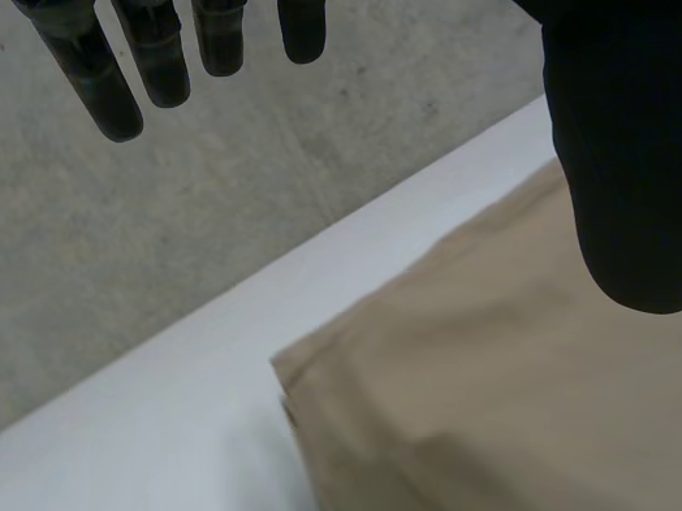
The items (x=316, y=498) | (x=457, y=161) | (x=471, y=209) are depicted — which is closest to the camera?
(x=316, y=498)

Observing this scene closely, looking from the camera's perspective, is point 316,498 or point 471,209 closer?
point 316,498

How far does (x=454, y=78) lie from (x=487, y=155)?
0.16 metres

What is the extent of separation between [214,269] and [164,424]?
0.903 feet

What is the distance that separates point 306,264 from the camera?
0.63 metres

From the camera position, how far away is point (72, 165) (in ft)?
1.93

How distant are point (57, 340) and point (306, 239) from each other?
34.1 cm

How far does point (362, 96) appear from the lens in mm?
714

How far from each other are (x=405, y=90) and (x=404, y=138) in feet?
0.22

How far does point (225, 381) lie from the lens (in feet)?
1.48

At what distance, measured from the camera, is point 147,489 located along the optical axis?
0.35 meters

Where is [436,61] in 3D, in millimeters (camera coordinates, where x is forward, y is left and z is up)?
(748, -139, 283)

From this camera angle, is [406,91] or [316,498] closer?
[316,498]

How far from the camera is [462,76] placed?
0.77 metres

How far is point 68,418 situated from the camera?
0.54 meters

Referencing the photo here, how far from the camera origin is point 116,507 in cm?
35.3

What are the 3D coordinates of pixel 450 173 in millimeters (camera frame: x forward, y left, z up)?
(679, -144, 108)

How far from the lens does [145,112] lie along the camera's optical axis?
0.61 metres

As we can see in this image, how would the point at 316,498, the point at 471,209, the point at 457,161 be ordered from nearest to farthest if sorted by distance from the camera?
1. the point at 316,498
2. the point at 471,209
3. the point at 457,161

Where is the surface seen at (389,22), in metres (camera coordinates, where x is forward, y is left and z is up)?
(0.711, -0.068, 0.325)

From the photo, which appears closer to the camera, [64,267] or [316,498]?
[316,498]

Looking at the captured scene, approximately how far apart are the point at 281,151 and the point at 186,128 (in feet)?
0.41

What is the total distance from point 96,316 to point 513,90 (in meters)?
0.69
